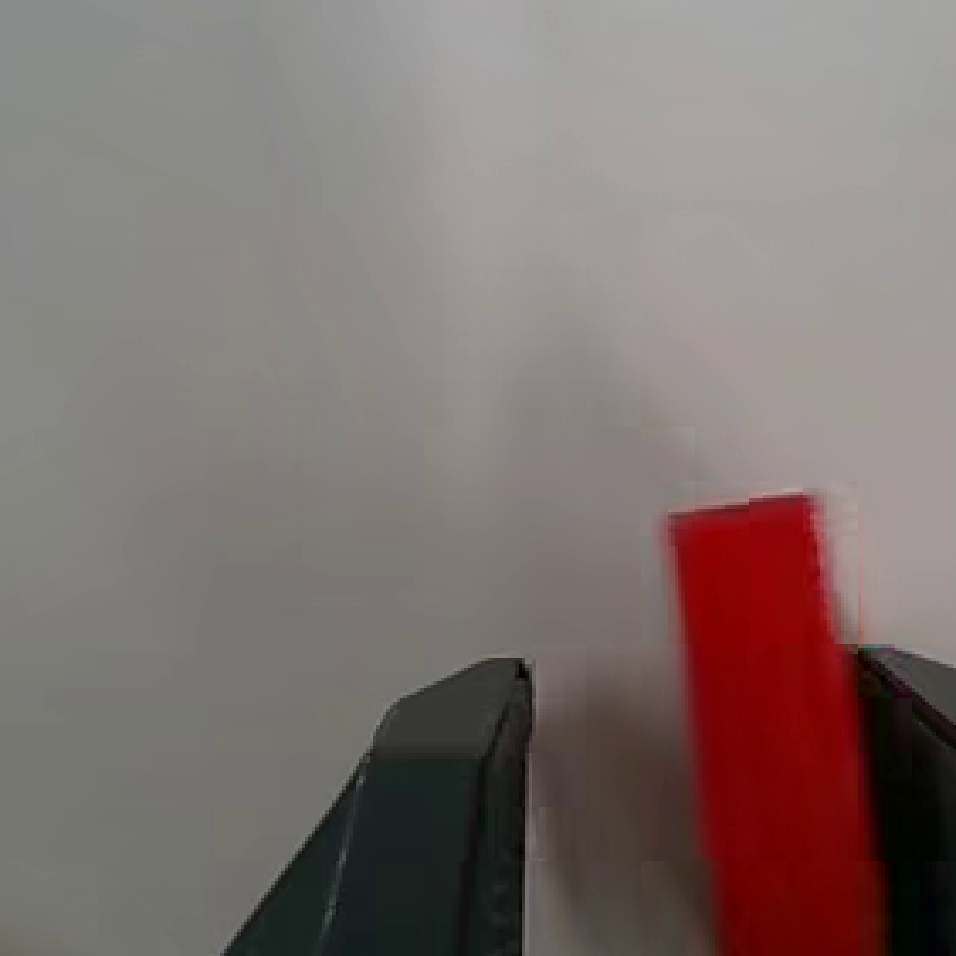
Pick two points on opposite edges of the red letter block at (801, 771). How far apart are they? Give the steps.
Physical span ≈ 1.1 cm
Edges: (694, 785), (866, 763)
Span in pixels = sqrt((866 - 694)^2 + (785 - 763)^2) = 173 px
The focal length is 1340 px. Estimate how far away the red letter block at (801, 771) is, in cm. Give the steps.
Depth = focal length * physical span / span in pixels = 1340 * 1.1 / 173 = 8.5 cm
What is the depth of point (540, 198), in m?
0.126
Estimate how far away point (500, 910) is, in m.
0.076
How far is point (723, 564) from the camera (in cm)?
8.9
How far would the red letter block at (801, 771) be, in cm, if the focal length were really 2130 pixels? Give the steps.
Depth = focal length * physical span / span in pixels = 2130 * 1.1 / 173 = 13.5 cm
